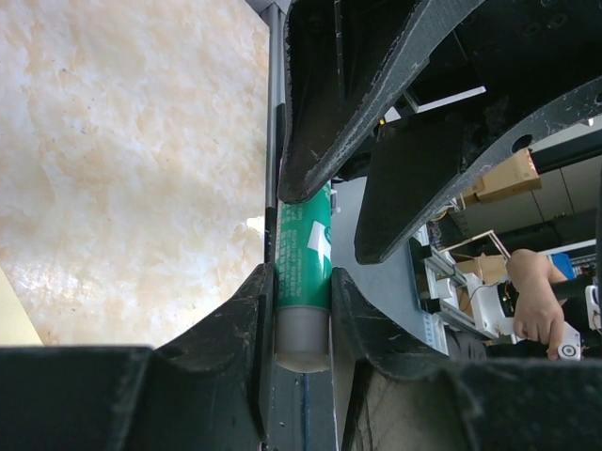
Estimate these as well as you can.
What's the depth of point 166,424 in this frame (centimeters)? 4.4 centimeters
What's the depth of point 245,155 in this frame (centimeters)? 49.2 centimeters
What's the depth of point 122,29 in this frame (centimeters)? 38.7 centimeters
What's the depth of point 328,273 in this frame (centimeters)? 13.5 centimeters
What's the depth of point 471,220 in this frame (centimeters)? 468.9 centimeters
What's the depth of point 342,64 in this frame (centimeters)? 13.8 centimeters
